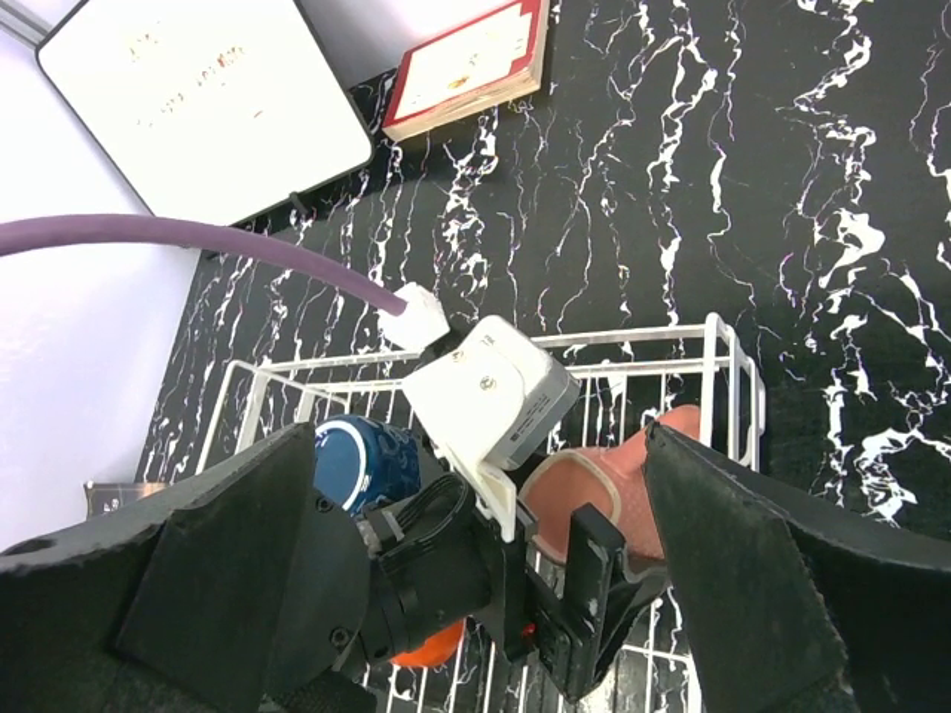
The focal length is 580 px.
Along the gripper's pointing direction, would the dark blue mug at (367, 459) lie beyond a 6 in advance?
No
